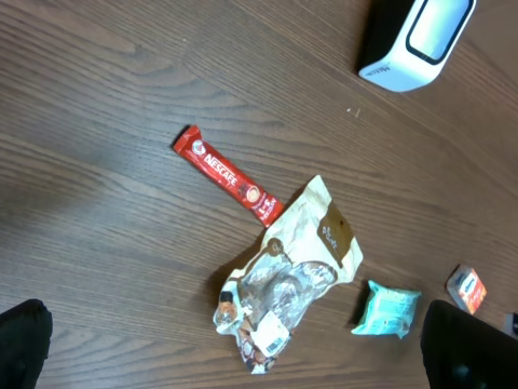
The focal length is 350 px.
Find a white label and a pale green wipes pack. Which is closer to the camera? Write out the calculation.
White label: pixel (271, 334), depth ≈ 41.7 cm
Pale green wipes pack: pixel (392, 303), depth ≈ 52.6 cm
Comparison: 41.7 < 52.6
Closer to the camera: white label
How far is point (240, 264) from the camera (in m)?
0.420
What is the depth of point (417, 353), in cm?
60.1
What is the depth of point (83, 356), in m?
0.354
